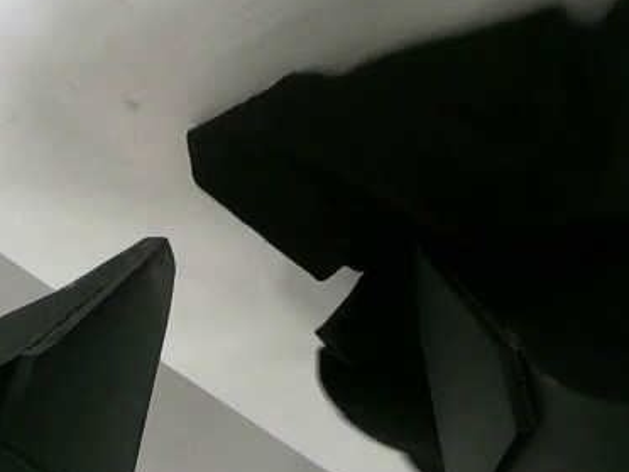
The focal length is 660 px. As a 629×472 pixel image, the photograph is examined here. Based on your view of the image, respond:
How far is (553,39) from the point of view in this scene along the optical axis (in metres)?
0.101

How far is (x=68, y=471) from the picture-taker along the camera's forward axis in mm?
92

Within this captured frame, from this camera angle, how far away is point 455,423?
11.1 cm

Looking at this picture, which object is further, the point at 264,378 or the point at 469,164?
the point at 264,378

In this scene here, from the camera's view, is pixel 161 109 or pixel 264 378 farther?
pixel 264 378

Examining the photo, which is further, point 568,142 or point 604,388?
point 568,142

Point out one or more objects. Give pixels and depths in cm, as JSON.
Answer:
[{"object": "trousers", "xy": [543, 171], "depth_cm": 11.7}]

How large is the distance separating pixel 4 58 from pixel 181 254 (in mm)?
70

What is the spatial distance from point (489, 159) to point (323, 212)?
0.039m

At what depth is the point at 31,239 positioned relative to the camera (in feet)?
0.651

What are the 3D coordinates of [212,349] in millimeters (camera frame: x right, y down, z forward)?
(-35, 38, 227)

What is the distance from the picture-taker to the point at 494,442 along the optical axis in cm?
8.8

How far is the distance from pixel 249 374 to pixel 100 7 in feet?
0.484

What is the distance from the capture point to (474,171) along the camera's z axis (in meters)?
0.122

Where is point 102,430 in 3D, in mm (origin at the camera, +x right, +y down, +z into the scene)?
(-34, 31, 107)

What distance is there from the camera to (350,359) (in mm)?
166

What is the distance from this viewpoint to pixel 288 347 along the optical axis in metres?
0.212

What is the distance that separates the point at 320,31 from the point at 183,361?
0.518 feet
